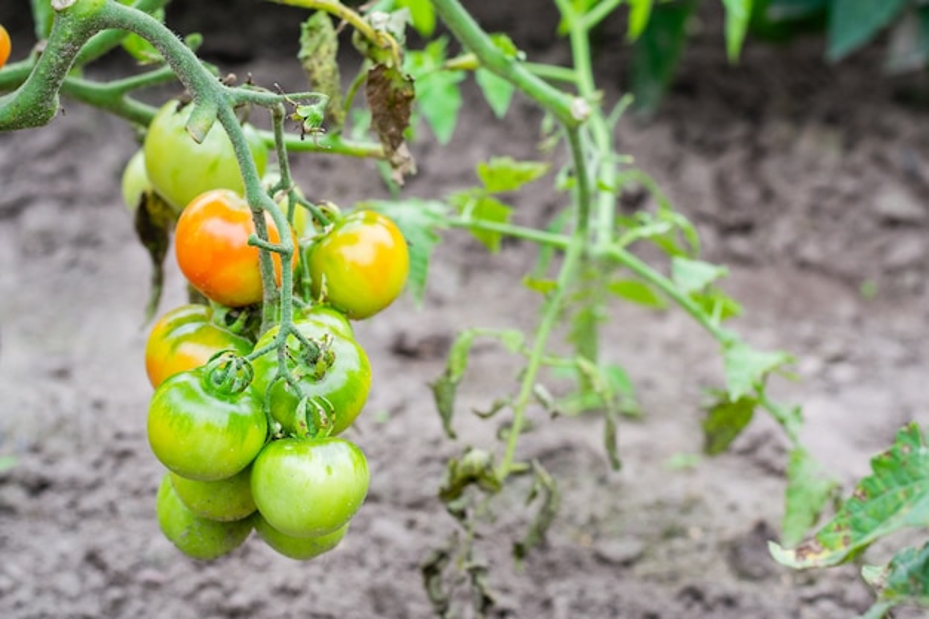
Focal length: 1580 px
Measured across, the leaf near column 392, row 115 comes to 2 centimeters.
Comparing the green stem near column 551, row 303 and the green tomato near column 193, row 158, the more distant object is the green stem.
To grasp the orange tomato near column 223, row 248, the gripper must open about 6 centimeters.
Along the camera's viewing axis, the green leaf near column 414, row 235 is 99 centimeters out.
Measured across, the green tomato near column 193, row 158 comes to 7 centimeters.
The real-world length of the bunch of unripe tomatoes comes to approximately 20 centimeters.
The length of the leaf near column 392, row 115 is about 7 centimeters.
